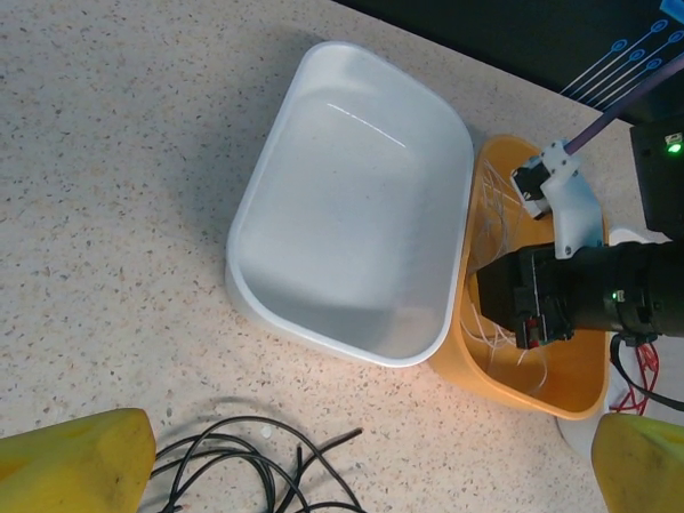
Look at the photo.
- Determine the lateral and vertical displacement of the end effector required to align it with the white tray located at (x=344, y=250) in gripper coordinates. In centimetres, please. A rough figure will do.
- Left by 2 centimetres, down by 8 centimetres
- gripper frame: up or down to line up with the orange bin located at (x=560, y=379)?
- Down
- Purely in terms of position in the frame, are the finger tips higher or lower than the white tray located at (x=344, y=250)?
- Lower
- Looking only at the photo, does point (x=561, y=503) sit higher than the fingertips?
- No
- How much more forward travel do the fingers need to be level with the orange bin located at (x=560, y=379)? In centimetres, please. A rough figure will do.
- 25 centimetres
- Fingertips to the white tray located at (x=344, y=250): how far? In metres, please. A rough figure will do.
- 0.28 metres
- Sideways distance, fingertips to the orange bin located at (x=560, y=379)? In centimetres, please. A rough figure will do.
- Right by 17 centimetres
